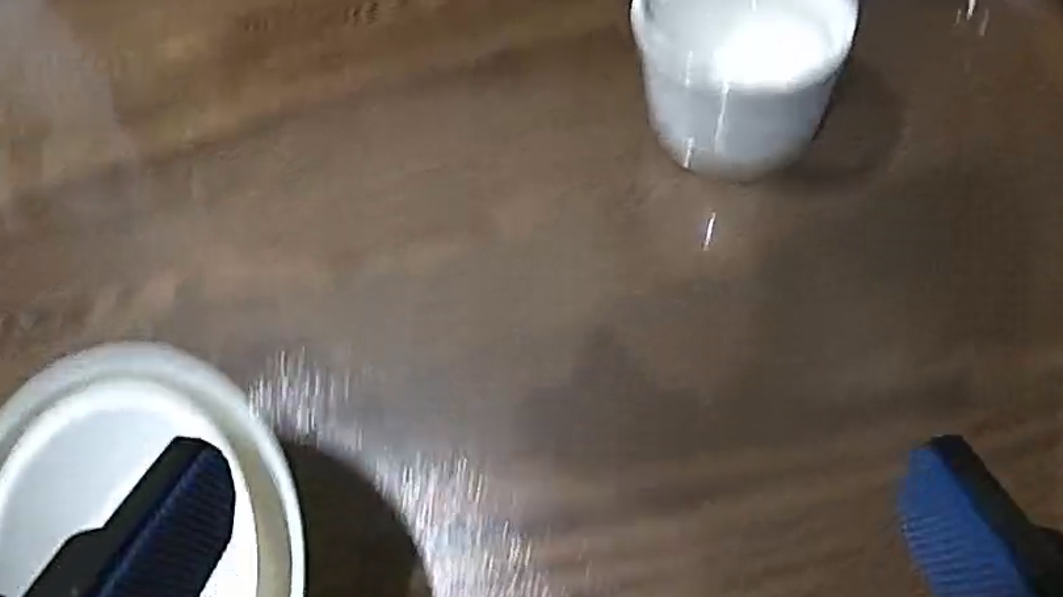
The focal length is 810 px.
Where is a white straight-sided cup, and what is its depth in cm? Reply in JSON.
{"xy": [746, 49], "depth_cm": 32.7}
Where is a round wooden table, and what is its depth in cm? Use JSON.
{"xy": [378, 173], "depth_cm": 34.0}
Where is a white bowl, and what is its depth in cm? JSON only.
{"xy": [76, 475], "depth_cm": 23.4}
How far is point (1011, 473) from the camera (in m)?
0.244
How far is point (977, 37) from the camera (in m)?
0.357
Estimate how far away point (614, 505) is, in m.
0.254
